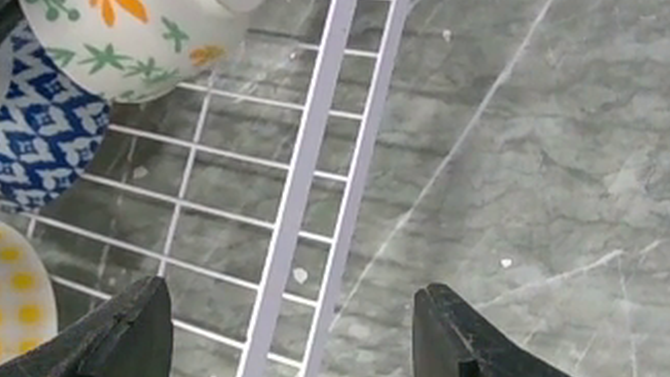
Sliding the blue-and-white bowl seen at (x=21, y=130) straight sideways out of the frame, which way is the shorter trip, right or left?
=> Left
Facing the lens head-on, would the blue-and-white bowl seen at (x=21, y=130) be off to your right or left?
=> Right
